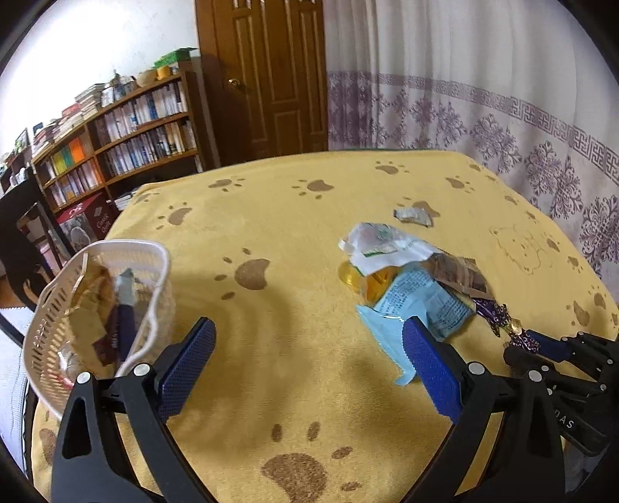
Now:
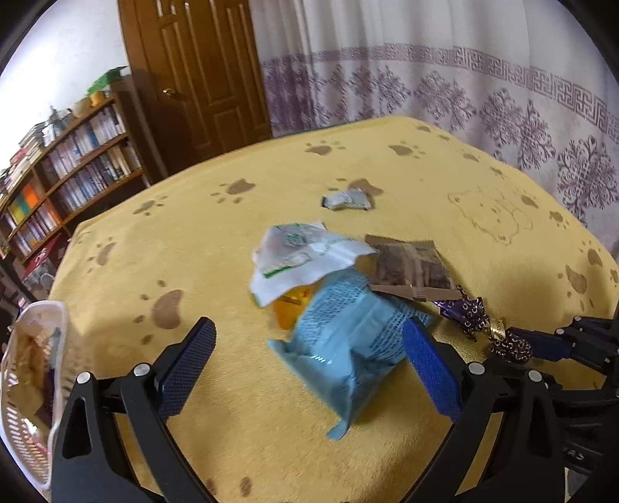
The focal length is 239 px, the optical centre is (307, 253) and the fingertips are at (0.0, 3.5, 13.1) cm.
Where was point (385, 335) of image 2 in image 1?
[445, 310]
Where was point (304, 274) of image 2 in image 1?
[395, 259]
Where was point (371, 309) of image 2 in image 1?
[437, 292]
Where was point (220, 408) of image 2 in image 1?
[300, 360]
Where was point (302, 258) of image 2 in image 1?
[391, 248]
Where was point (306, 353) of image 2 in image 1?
[392, 314]
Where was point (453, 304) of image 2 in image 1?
[487, 303]
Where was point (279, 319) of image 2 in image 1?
[367, 291]
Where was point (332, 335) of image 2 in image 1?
[413, 302]
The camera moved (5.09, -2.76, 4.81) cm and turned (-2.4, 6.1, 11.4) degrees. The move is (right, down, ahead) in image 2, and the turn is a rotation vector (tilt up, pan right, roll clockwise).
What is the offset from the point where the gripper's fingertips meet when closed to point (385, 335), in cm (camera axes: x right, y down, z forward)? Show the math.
Match in image 1: (445, 310)
Lens distortion: significant, but it mostly cancels in the depth
With the camera's turn undone = (445, 310) rotated by (2.4, -6.1, -11.4) degrees = (419, 273)
Shift in y = 273 − 335 = -62 px
Pixels from centre = 273 − 253 = 20 px
Depth = (focal length × move down − pixels from centre × move ahead) / shift = (239 × (-2.76) − 20 × 4.81) / (-62) = (-659.64 − 96.2) / (-62) = -755.84 / (-62) = 12.2 cm
Right of the camera ≈ 4.4 cm
Down from the camera ≈ 4.5 cm
Offset = (right, down, depth) − fingertips = (4.4, 4.5, 12.2) − (0.0, 3.5, 13.1) = (4.4, 1.0, -0.9) cm
If I closed now, would that point be between the fingertips? maybe
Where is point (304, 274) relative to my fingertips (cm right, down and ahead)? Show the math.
Match in image 1: (395, 259)
Lens distortion: too large to triangulate
Estimated depth ≈ 14.2 cm
Right of the camera = (x − centre x) × depth / focal length = (304 − 307) × 14.2 / 239 = -0.2 cm
Down from the camera = (y − centre y) × depth / focal length = (274 − 253) × 14.2 / 239 = 1.2 cm
Offset = (right, down, depth) − fingertips = (-0.2, 1.2, 14.2) − (0.0, 3.5, 13.1) = (-0.2, -2.3, 1.1) cm
If I closed now, would that point be between the fingertips? no
